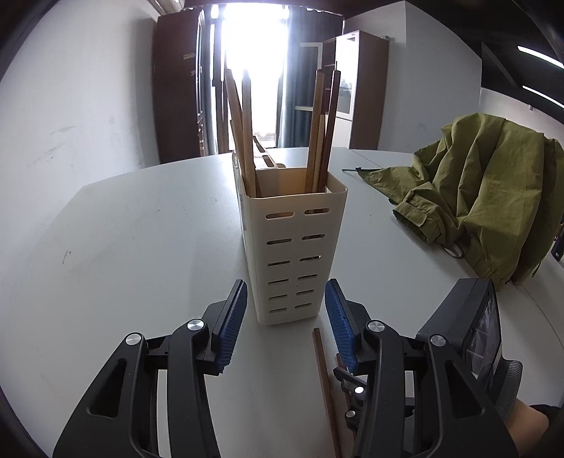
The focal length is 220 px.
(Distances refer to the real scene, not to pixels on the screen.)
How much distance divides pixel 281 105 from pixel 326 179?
10.481 feet

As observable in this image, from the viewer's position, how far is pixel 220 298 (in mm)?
265

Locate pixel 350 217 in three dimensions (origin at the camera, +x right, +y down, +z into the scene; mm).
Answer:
(132, -32, 434)

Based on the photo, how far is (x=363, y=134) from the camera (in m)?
2.110

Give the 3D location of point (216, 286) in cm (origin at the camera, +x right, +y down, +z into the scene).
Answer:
(-9.6, 7.3, 28.1)

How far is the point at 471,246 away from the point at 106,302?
0.652m

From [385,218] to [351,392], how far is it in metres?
0.378

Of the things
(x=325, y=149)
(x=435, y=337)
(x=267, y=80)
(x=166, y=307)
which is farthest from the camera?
(x=267, y=80)

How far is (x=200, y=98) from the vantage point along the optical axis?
1.932 m

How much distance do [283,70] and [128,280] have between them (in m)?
3.187

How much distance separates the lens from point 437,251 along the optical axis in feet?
1.165

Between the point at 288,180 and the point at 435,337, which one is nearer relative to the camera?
the point at 435,337

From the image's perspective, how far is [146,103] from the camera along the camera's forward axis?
1346 mm

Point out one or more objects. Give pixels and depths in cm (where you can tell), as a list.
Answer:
- white table [141, 247]: 33.2 cm
- olive green jacket [494, 197]
- cream slotted utensil holder [293, 254]: 17.4 cm

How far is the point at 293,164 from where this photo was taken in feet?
2.176

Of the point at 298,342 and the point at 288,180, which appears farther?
the point at 298,342

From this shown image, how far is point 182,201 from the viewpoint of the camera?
1.525ft

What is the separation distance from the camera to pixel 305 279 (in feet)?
0.651
